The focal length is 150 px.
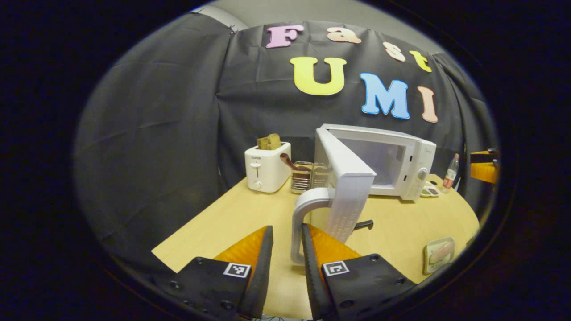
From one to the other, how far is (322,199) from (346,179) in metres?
0.038

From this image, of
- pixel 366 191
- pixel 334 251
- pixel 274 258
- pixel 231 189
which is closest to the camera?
pixel 334 251

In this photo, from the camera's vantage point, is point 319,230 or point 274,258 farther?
point 274,258

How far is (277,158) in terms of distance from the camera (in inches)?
20.68

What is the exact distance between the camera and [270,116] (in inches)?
32.77

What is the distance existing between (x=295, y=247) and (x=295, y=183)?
38.6cm

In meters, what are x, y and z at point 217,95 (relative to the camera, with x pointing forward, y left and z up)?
(0.820, 0.485, 0.557)

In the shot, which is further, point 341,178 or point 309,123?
point 309,123

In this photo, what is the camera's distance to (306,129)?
83.0cm

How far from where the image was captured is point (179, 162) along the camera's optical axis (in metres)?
0.596

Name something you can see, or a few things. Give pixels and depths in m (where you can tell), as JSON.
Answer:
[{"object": "white toaster", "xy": [266, 167], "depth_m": 0.502}, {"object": "white microwave", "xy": [392, 161], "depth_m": 0.462}, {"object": "pale square plate", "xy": [439, 254]}, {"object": "metal utensil holder", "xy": [308, 176], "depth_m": 0.519}]

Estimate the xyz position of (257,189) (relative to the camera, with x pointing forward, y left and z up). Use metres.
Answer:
(0.539, 0.111, -0.113)

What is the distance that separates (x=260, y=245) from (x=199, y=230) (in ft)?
1.081

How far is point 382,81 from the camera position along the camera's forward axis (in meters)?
0.618

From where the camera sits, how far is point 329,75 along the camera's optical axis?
70.0cm

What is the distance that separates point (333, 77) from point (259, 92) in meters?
0.474

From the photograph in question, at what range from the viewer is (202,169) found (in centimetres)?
76.3

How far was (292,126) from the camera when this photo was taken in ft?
2.746
